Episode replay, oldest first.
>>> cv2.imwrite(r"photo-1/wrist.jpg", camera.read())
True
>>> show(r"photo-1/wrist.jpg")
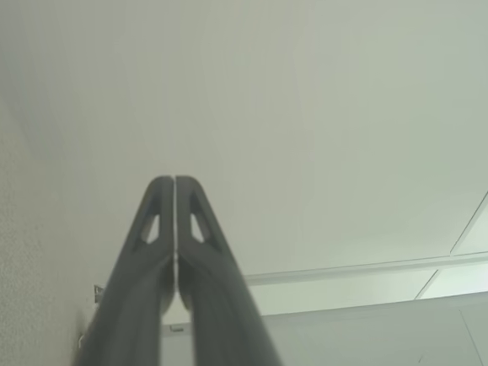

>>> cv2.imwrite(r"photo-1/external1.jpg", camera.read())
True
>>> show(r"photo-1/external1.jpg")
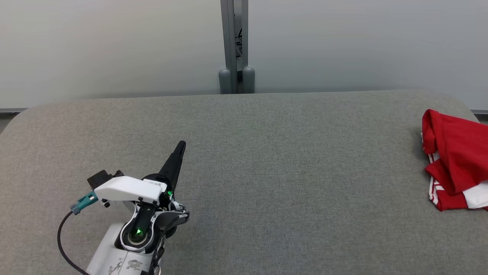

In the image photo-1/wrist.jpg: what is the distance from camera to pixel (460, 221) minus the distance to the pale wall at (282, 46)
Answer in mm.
Just about 463 mm.
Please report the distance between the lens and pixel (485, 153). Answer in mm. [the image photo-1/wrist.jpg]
It's 948 mm away.
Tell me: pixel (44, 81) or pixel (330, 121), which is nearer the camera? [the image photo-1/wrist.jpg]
The closer one is pixel (44, 81).
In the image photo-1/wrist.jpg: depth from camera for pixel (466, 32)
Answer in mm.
Close to 710 mm.
